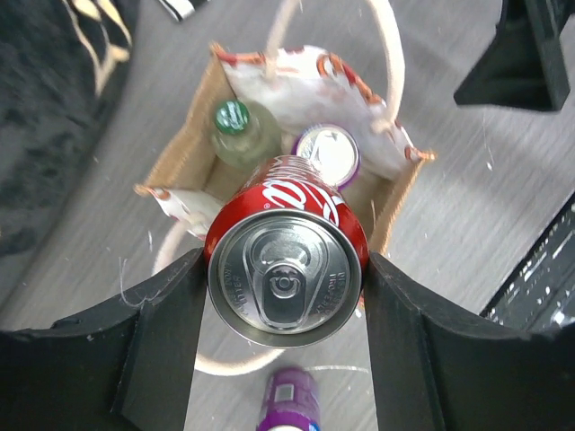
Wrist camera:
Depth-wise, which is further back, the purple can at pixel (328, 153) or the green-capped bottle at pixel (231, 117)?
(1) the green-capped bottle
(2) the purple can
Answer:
(2) the purple can
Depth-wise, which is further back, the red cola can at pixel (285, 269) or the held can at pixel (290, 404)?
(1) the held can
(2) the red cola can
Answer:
(1) the held can
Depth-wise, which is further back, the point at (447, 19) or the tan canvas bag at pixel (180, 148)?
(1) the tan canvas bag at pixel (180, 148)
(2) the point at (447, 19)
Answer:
(2) the point at (447, 19)
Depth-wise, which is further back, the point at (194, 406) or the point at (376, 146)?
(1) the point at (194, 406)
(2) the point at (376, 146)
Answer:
(1) the point at (194, 406)
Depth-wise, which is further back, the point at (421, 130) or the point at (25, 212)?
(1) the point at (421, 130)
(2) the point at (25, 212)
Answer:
(1) the point at (421, 130)
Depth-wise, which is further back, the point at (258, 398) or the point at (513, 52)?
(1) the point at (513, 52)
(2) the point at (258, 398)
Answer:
(2) the point at (258, 398)
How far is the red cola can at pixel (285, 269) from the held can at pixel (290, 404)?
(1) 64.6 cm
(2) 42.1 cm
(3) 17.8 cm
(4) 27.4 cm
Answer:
(4) 27.4 cm
